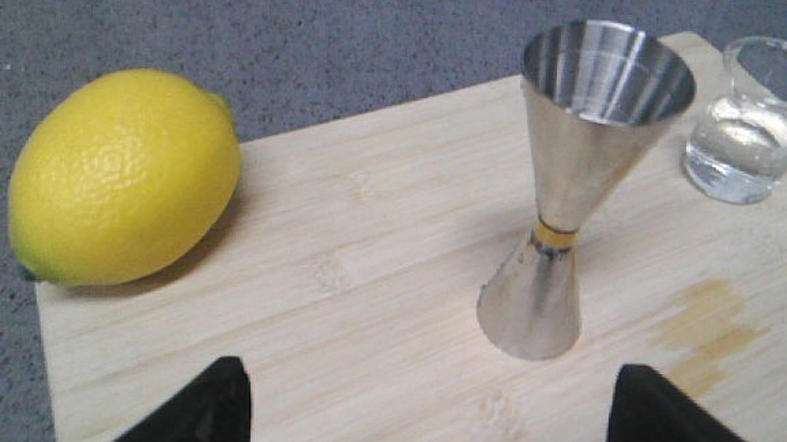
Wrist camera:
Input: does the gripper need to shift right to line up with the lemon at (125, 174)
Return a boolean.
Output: False
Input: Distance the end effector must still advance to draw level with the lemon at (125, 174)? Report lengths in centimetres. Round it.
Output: 12 centimetres.
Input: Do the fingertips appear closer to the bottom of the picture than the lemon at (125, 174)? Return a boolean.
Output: True.
